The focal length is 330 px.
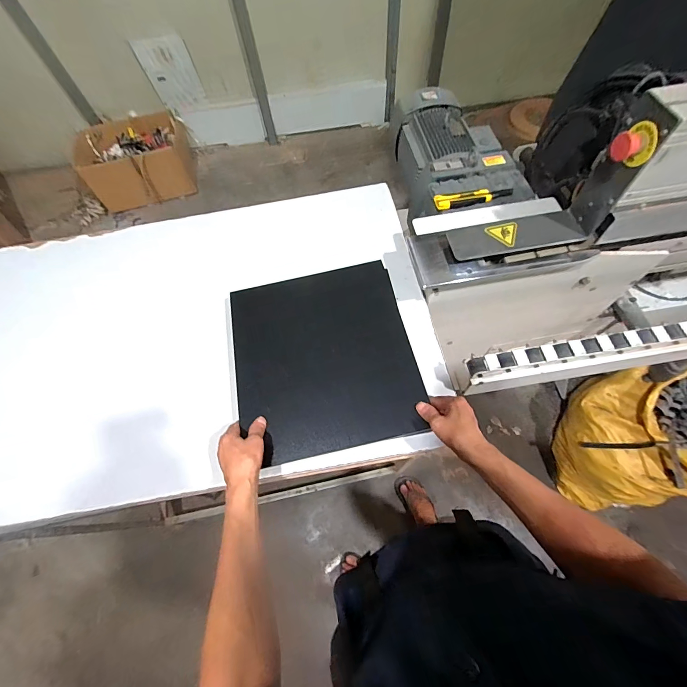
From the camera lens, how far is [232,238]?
1.056 meters

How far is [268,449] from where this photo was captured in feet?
1.911

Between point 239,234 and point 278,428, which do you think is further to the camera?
point 239,234

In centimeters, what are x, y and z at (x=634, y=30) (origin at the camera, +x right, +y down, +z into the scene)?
(85.8, -92.3, 98.9)

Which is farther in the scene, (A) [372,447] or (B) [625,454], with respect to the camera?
(B) [625,454]

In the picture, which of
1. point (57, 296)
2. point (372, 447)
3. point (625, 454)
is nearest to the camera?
point (372, 447)

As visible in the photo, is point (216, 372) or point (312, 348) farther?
point (216, 372)

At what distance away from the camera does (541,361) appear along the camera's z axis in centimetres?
57.6

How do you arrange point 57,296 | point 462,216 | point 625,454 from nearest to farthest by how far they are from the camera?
point 462,216, point 57,296, point 625,454

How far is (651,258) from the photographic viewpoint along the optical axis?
76.4 cm

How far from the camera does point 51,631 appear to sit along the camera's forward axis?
4.324 feet

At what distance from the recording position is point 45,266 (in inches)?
36.50

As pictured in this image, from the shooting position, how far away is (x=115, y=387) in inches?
37.51

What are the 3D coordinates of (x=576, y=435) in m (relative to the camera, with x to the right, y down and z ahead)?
(0.905, 0.357, 1.294)

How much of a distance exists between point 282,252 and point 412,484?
1.078 meters

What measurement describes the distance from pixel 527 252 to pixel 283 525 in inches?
51.49

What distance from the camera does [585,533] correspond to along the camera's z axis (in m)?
0.384

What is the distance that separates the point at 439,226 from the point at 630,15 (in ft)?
3.274

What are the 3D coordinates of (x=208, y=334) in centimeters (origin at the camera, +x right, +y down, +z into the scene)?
(-44.2, -3.0, 109.5)

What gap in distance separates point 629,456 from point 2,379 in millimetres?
1929

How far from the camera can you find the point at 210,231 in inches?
41.34

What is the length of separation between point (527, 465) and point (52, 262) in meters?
1.853

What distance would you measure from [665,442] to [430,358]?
3.352 ft
